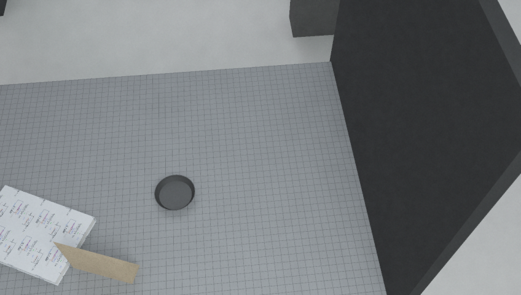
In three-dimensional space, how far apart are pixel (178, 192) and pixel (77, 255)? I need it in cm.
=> 23.9 centimeters.
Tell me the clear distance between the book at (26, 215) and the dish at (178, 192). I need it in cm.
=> 12.1 centimeters.
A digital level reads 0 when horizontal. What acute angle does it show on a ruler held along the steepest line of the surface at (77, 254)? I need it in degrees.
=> 90°.
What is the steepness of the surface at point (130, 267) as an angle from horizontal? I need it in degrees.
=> 90°.
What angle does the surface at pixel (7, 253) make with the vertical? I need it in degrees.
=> 90°.
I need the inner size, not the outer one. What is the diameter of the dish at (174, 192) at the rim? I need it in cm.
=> 8.0 centimeters.
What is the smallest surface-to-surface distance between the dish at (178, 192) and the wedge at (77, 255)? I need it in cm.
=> 11.8 centimeters.
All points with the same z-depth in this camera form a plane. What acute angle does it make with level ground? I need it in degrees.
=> 33°.
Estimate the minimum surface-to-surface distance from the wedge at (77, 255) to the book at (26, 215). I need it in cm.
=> 0.5 centimeters.
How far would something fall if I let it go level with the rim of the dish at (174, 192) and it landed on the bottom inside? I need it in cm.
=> 1.2 centimeters.
